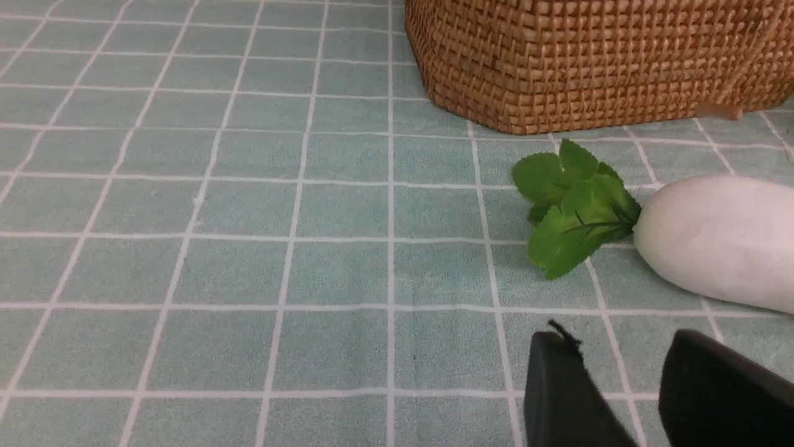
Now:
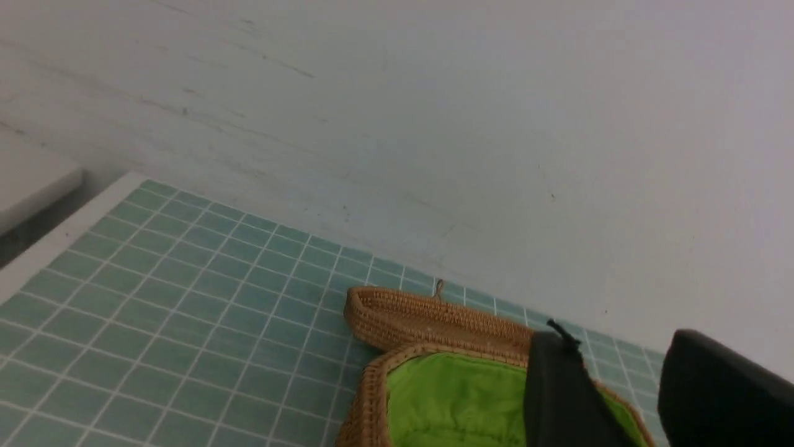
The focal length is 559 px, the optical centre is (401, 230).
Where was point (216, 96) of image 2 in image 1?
out of view
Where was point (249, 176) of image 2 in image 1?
out of view
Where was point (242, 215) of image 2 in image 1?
out of view
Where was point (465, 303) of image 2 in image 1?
out of view
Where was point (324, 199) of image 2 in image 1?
out of view
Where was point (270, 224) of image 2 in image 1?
out of view
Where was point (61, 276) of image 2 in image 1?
out of view
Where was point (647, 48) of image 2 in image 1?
out of view
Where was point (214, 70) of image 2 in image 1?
out of view
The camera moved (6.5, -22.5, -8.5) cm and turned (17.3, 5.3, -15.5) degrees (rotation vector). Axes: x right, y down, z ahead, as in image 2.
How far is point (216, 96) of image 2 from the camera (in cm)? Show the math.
In image 1: out of view, so can't triangulate
Depth: about 69.8 cm
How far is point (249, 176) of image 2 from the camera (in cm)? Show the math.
In image 1: out of view, so can't triangulate
Depth: about 74.9 cm
